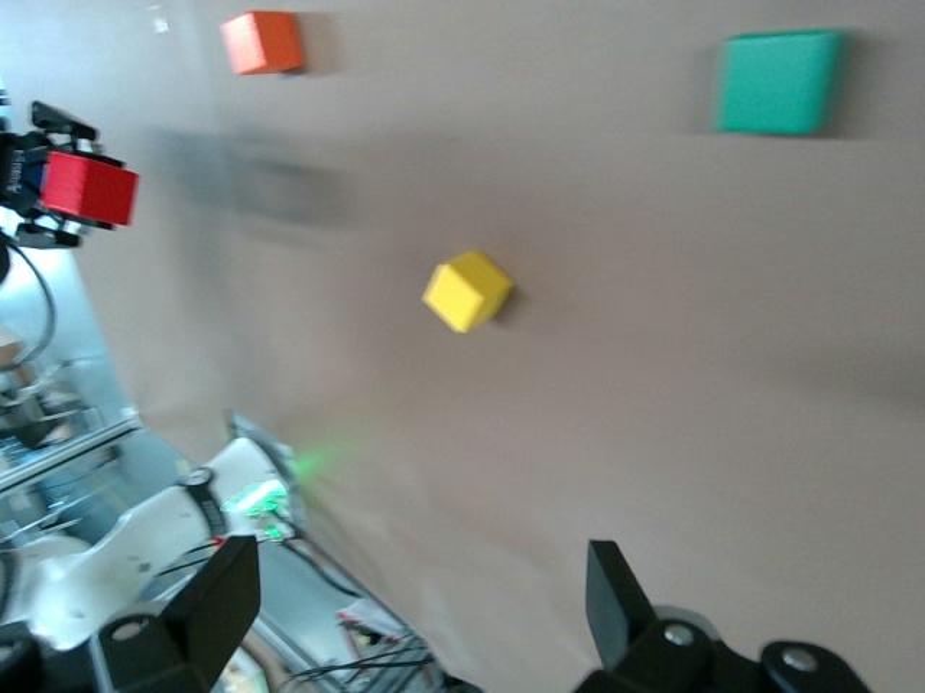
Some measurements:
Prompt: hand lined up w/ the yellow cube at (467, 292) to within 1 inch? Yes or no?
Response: no

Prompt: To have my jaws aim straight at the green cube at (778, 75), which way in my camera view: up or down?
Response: Up from the camera's view.

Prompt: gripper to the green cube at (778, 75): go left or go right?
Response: It's right for the green cube at (778, 75).

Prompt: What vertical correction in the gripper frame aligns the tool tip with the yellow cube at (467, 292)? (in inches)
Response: Go 2.8 inches up.

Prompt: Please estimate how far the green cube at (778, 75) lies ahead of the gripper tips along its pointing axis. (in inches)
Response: About 5.8 inches.

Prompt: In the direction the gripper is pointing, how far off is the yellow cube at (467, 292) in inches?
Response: Around 13.5 inches forward.

